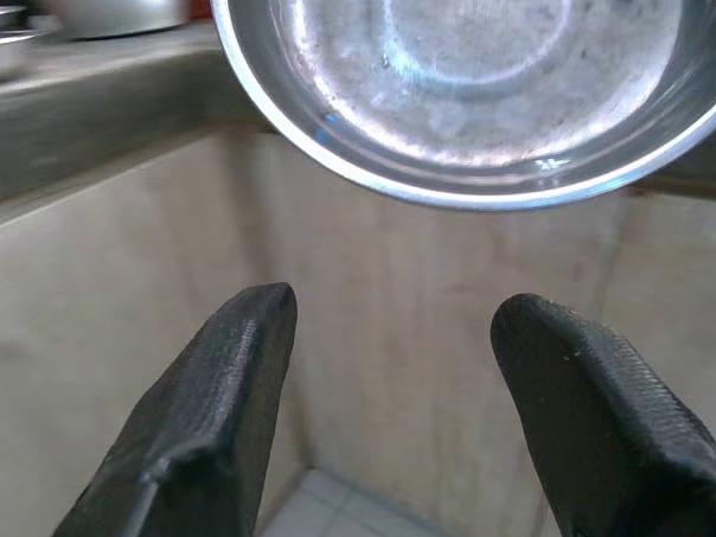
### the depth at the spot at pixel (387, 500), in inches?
32.6 in

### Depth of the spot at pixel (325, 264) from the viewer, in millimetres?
531 mm

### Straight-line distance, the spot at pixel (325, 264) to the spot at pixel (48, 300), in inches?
10.3 in

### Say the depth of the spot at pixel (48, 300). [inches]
17.2 in

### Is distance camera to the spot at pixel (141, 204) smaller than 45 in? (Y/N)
Y

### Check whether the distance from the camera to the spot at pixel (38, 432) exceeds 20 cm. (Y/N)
Y

